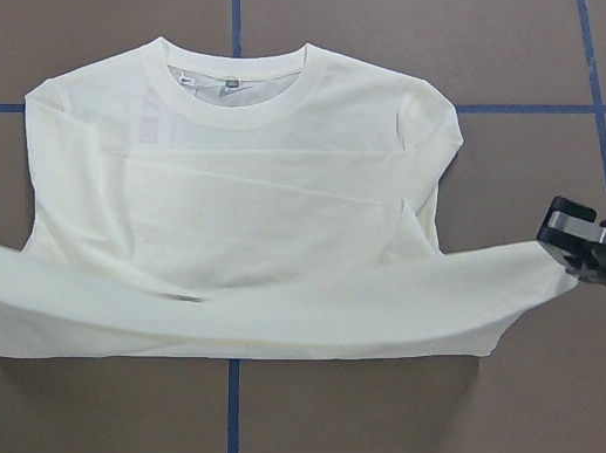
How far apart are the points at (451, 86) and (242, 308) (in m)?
0.411
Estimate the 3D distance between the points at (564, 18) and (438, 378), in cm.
44.6
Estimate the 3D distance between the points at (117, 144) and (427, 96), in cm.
34.0
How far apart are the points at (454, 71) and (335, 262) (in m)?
0.267
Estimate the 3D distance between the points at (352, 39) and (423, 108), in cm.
11.7
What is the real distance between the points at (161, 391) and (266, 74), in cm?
36.1
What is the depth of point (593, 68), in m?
0.924
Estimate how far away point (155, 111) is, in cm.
89.1
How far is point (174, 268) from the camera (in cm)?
82.3
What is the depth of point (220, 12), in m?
0.941
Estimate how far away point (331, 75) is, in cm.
90.6
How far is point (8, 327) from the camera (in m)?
0.702
